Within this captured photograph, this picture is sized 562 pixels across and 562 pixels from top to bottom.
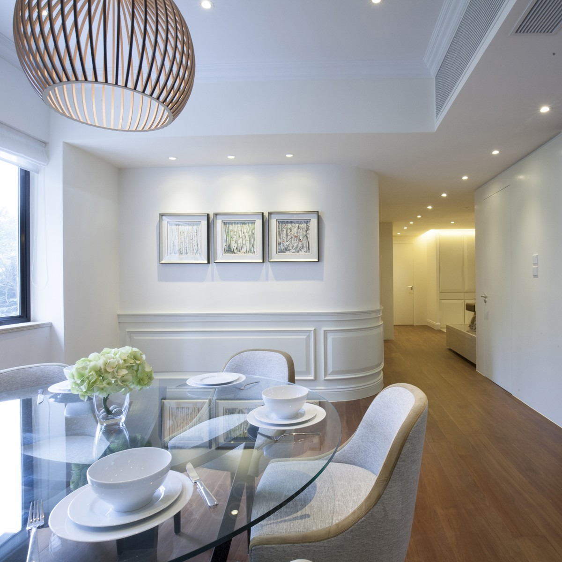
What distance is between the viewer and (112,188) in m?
3.97

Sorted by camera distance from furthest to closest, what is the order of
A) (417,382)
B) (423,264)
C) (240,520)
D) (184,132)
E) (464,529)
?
(423,264) > (417,382) > (184,132) > (464,529) > (240,520)

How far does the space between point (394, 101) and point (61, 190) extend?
2.90 metres

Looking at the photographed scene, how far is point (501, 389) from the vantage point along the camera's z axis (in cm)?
427

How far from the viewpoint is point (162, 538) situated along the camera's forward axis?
2.61ft

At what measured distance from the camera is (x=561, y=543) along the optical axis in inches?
71.1

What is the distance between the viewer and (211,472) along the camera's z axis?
1068 millimetres

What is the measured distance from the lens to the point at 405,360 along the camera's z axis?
229 inches

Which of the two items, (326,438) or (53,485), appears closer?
(53,485)

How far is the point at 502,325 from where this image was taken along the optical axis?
424cm

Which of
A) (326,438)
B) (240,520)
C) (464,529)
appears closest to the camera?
(240,520)

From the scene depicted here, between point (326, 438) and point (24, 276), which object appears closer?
point (326, 438)

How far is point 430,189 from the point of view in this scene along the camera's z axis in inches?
200

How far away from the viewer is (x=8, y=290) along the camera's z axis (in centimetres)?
304

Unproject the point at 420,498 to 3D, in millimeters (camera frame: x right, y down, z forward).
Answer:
(818, 1277, 2225)

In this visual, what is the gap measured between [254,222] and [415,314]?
24.0 feet

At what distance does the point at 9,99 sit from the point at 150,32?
4.89 ft

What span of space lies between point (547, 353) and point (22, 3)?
4088mm

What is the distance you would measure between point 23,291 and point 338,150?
3.02 meters

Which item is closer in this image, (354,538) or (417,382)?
(354,538)

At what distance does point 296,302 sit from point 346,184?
1357 mm

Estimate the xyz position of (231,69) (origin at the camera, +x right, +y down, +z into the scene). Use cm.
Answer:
(-41, -174, 311)

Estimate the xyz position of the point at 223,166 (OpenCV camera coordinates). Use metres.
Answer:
(-0.61, -1.22, 4.04)
